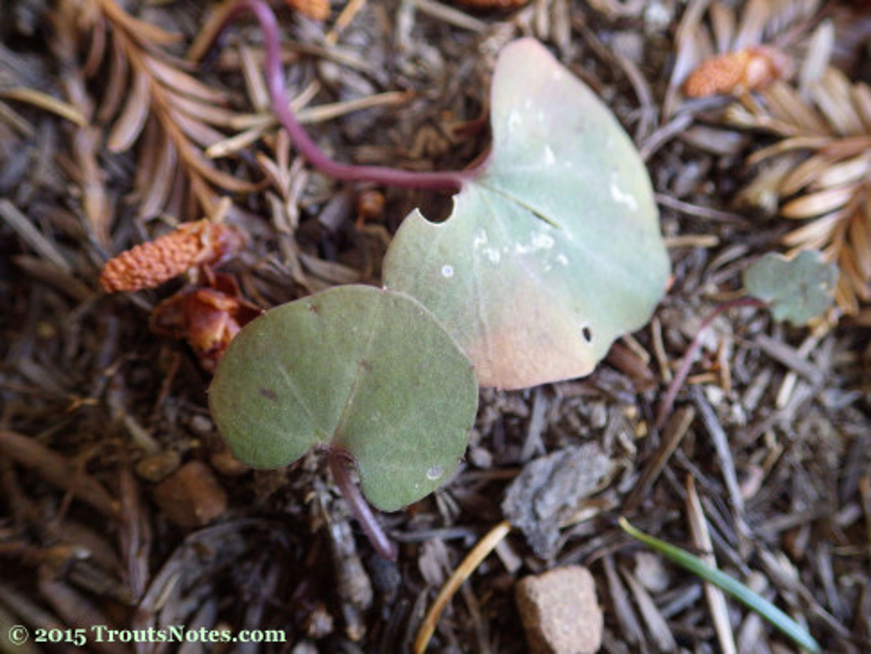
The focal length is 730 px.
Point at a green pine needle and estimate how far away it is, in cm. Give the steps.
Location: (728, 586)
Edges: (620, 518), (818, 644)
Size in pixels = √((818 − 620)² + (644 − 518)²) = 235 px
True size ≈ 2.6 cm
Depth = focal length × true size / size in pixels = 730 × 2.6 / 235 = 8.1 cm
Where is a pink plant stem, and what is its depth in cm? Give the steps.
Location: (692, 357)
Edges: (653, 429), (739, 298)
Size in pixels = √((739 − 653)² + (429 − 298)²) = 157 px
True size ≈ 1.8 cm
Depth = focal length × true size / size in pixels = 730 × 1.8 / 157 = 8.4 cm
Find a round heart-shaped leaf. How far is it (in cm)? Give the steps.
Location: (542, 233)
Edges: (513, 387), (567, 72)
Size in pixels = √((567 − 513)² + (387 − 72)²) = 320 px
True size ≈ 3.5 cm
Depth = focal length × true size / size in pixels = 730 × 3.5 / 320 = 8.0 cm
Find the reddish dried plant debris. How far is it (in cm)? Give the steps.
Location: (171, 257)
Edges: (101, 280), (239, 232)
Size in pixels = √((239 − 101)² + (280 − 232)²) = 146 px
True size ≈ 1.5 cm
Depth = focal length × true size / size in pixels = 730 × 1.5 / 146 = 7.5 cm
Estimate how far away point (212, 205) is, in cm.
8.4
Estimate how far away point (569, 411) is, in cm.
8.2
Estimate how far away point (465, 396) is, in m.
0.065
